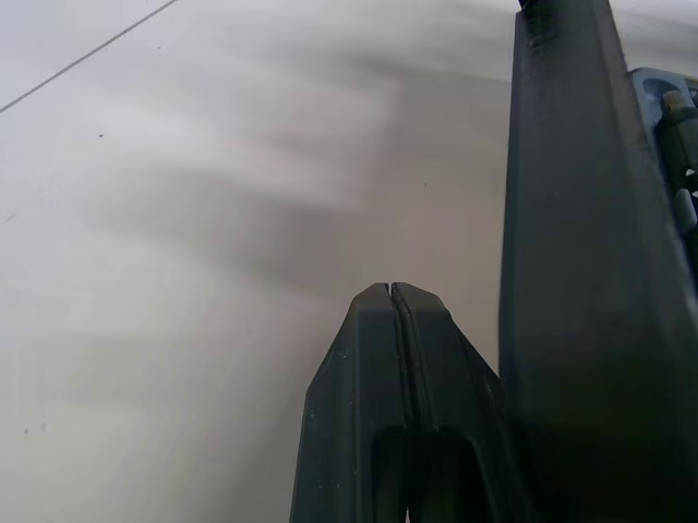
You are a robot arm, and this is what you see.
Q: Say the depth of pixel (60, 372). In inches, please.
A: 3.9 inches
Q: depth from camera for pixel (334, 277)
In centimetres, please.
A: 12.1 centimetres
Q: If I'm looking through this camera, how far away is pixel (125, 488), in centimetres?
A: 8.8 centimetres
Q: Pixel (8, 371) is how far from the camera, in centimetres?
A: 9.9 centimetres
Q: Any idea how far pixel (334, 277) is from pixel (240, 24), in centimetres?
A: 14.8 centimetres
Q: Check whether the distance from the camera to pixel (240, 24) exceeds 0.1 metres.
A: yes
